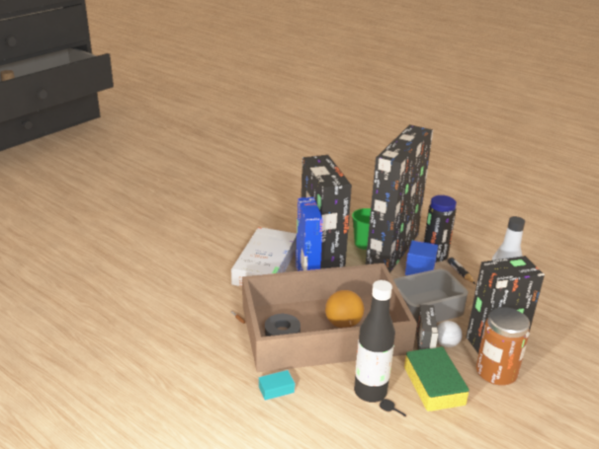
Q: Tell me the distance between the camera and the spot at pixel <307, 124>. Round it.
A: roughly 2.2 m
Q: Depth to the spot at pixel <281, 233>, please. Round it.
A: roughly 1.6 m
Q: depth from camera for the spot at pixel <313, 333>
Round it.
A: roughly 1.2 m
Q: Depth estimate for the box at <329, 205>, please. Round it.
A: roughly 1.4 m
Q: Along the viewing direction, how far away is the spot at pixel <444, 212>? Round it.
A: roughly 1.5 m
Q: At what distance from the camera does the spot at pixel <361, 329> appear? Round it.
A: roughly 1.1 m
